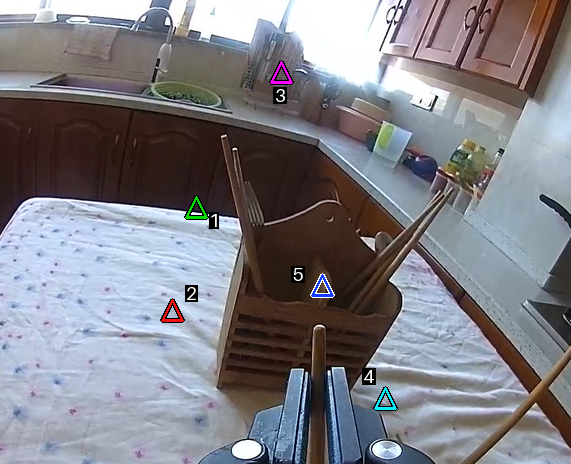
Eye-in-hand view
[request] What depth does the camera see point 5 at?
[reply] 304 millimeters from the camera.
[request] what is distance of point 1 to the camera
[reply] Estimated at 1431 millimeters.
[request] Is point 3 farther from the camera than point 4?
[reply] yes
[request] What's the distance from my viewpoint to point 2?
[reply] Around 409 millimeters.
